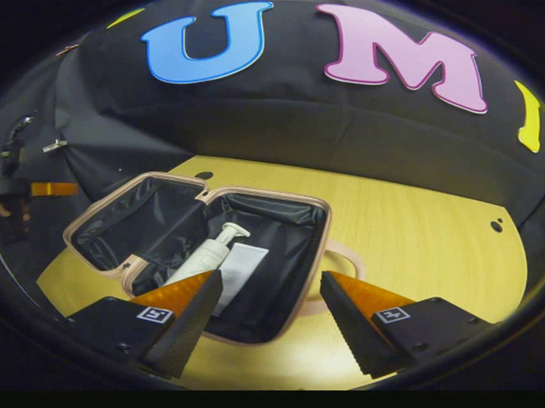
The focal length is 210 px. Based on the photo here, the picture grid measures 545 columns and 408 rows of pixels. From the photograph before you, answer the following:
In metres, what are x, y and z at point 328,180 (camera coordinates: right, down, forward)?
(0.145, -0.070, 0.512)

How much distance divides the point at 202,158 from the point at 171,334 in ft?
2.179

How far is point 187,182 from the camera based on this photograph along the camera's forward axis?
0.434 metres

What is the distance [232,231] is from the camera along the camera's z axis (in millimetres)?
350

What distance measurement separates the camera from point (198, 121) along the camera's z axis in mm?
495

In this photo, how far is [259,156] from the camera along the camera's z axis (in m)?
0.561

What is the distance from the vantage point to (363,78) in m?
0.288

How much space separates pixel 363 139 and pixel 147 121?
580 mm

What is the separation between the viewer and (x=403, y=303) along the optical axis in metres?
0.084

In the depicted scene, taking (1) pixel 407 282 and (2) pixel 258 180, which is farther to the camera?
(2) pixel 258 180

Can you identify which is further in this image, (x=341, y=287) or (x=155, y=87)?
(x=155, y=87)

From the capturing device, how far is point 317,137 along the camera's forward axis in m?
0.442

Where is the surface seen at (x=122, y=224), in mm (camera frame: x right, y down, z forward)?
(-303, 48, 333)

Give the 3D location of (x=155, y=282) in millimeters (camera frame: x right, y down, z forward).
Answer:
(-190, 147, 272)

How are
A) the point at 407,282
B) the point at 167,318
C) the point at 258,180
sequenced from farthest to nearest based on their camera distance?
the point at 258,180 → the point at 407,282 → the point at 167,318

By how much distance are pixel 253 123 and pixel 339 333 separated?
1.650 ft

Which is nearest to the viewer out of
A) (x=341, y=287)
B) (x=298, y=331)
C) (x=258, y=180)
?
(x=341, y=287)

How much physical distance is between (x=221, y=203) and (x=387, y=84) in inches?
16.75

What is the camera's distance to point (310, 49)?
270mm

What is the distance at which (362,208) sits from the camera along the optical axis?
16.53 inches

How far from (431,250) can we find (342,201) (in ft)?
0.782

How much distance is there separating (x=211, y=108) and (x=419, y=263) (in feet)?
1.969

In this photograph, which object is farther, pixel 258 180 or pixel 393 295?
pixel 258 180
